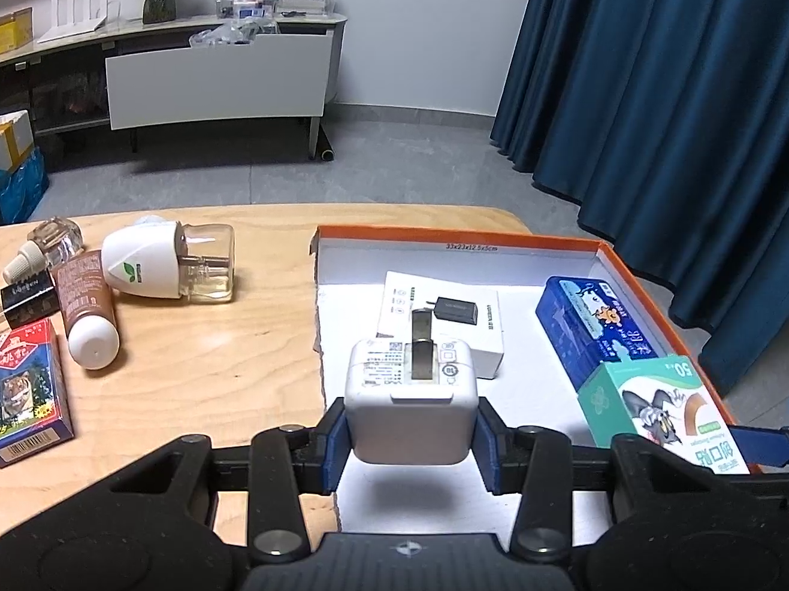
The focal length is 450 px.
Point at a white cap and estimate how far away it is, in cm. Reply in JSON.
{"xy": [91, 339], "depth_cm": 20.4}
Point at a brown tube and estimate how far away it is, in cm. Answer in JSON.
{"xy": [85, 296], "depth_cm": 22.1}
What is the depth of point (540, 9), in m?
1.252
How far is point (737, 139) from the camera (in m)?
0.805
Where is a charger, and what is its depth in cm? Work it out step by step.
Position in the image: (411, 401)
Opposite edges: (345, 387), (476, 387)
Span in pixels = 476 - 345 = 131 px
Real span ≈ 3.7 cm
Depth = focal length × real span / span in pixels = 450 × 3.7 / 131 = 12.7 cm
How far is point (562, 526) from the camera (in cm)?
6.3
